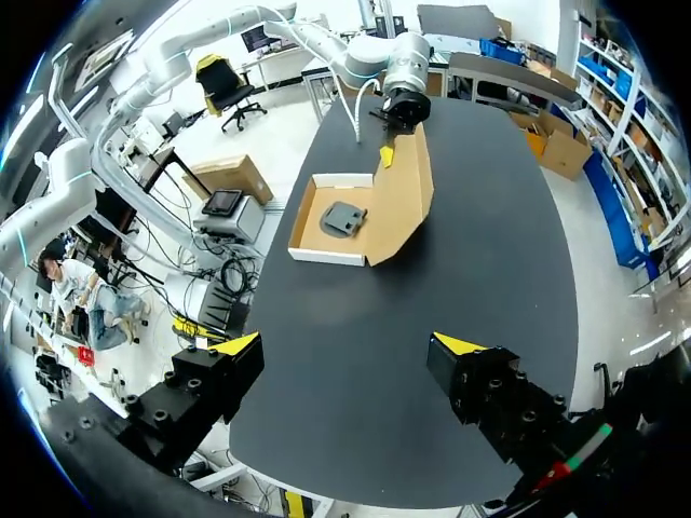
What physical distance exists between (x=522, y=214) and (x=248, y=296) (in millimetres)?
1254

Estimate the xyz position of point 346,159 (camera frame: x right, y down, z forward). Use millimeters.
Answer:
(-5, -265, 560)

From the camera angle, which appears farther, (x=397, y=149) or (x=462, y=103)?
(x=462, y=103)

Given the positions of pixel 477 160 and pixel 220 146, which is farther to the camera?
pixel 220 146

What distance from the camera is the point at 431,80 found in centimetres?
114.3

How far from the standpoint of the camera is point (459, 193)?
0.456 m

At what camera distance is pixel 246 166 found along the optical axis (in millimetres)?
1246

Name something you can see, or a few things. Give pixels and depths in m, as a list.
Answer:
- table (485, 271): 0.374 m

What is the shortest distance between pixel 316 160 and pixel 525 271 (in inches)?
22.66

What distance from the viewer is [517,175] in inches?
17.86

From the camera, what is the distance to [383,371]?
33.6cm

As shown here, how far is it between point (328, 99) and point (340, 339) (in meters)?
2.698

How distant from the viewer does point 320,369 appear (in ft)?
1.162

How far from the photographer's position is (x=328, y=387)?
338 mm

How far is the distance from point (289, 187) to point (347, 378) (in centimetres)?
154.6

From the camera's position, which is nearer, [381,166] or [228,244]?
[381,166]

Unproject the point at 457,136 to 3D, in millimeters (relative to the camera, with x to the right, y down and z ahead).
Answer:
(322, -363, 544)

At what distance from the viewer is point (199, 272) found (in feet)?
3.906
